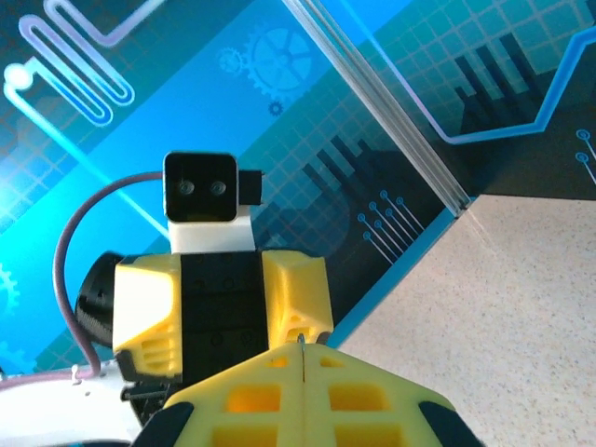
whether the spot at pixel column 131, row 83 is farther from the viewer than the spot at pixel column 293, row 401
Yes
How far off is the spot at pixel column 293, row 401 from the spot at pixel column 131, row 83 in m? A rough figure will do. Digits only.
0.73
Depth estimate for the spot at pixel column 142, row 292, please. (in m) A rough figure will do. Digits only.
0.13
